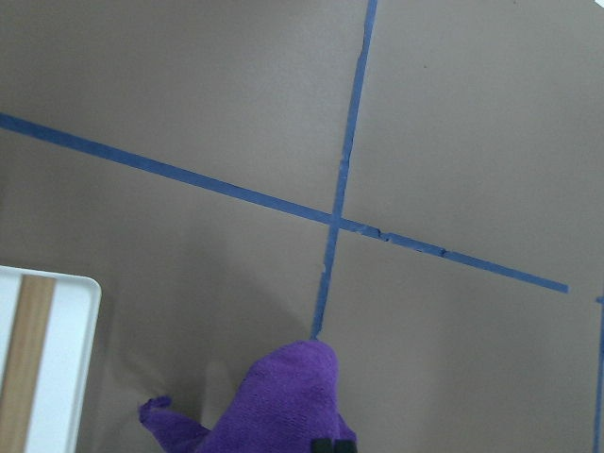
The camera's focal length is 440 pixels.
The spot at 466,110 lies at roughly 48 centimetres from the camera.
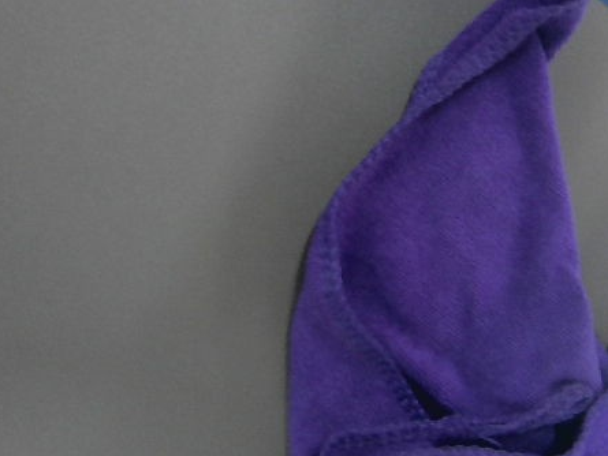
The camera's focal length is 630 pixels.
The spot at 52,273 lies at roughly 19 centimetres from the camera.
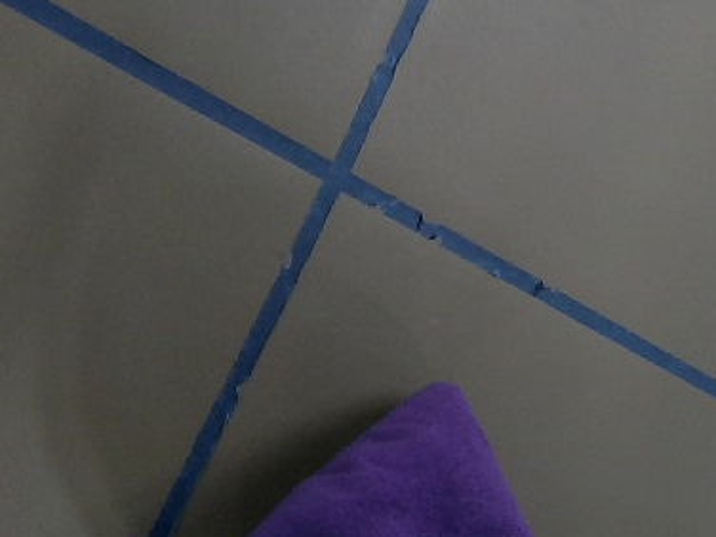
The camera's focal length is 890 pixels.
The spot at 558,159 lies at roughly 45 centimetres from the camera.
